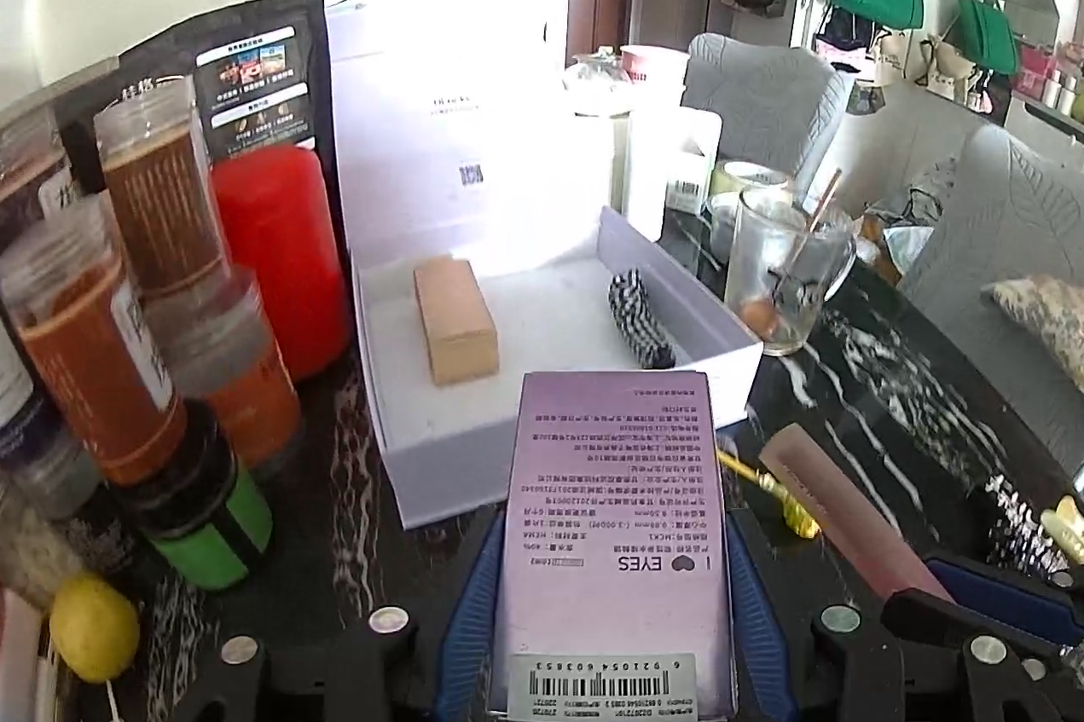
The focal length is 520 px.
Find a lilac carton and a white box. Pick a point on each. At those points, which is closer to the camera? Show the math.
Lilac carton: pixel (612, 600), depth ≈ 10.2 cm
White box: pixel (432, 115), depth ≈ 40.7 cm
Depths: 10.2 < 40.7
Closer: lilac carton
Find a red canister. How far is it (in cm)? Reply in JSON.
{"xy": [271, 192], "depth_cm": 25.0}
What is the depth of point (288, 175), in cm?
26.0
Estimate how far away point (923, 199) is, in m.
1.726
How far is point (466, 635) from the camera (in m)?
0.083
